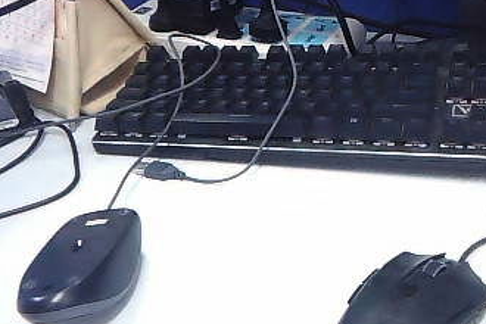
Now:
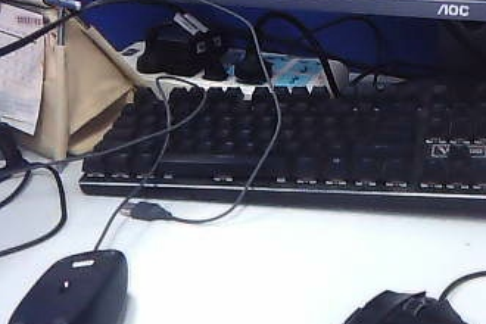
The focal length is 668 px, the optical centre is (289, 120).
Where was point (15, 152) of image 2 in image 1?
[27, 110]
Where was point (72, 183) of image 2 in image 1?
[85, 142]
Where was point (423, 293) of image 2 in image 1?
[442, 255]
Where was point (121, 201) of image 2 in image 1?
[134, 160]
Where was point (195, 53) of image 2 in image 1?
[208, 11]
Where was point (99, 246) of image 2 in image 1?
[112, 205]
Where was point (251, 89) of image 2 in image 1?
[265, 47]
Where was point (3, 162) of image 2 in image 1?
[15, 121]
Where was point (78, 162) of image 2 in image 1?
[91, 121]
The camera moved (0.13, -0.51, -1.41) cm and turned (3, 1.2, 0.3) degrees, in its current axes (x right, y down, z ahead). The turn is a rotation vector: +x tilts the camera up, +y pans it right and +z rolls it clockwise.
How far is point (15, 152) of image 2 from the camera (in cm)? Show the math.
Same point in image 1: (27, 110)
Lens distortion: small
Corrected for the turn = (27, 110) rotated by (-3, -1.2, -0.3) degrees = (11, 146)
Shift in y = 146 - 152 = -6 px, too small to triangulate
Depth ≈ 62.9 cm
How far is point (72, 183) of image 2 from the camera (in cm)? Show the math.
Same point in image 1: (85, 142)
Lens distortion: small
Corrected for the turn = (85, 142) rotated by (-3, -1.2, -0.3) degrees = (69, 178)
Shift in y = 178 - 183 = -5 px, too small to triangulate
Depth ≈ 60.6 cm
